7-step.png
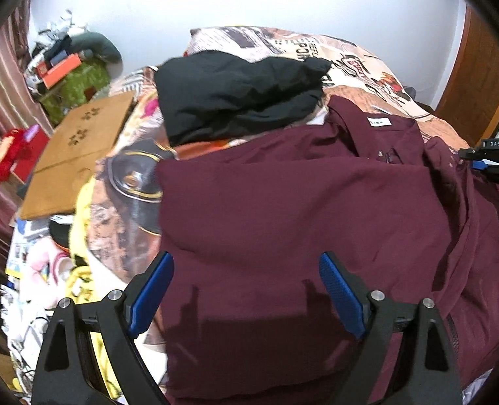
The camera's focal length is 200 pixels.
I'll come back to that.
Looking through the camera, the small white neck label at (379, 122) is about 253 mm away.
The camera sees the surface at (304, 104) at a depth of 260 mm.
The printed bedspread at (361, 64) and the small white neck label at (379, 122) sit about 432 mm from each other.
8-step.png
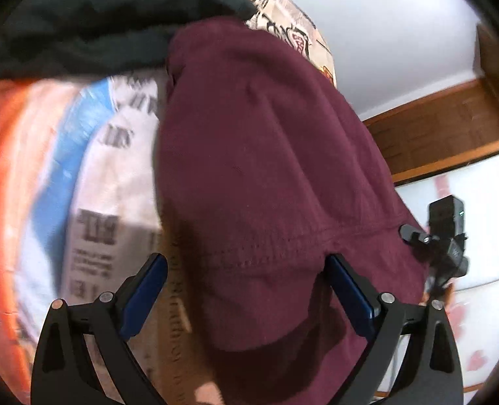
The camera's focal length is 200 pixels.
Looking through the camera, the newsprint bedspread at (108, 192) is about 102 mm away.
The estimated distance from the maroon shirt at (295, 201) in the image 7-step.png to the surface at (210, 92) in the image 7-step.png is 172 mm.
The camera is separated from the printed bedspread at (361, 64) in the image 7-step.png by 474 mm.
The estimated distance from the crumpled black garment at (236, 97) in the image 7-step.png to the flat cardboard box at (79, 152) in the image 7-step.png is 461 mm.
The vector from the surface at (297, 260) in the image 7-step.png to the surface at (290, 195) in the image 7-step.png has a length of 63 mm.
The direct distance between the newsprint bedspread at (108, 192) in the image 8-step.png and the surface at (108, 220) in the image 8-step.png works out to 17 mm.
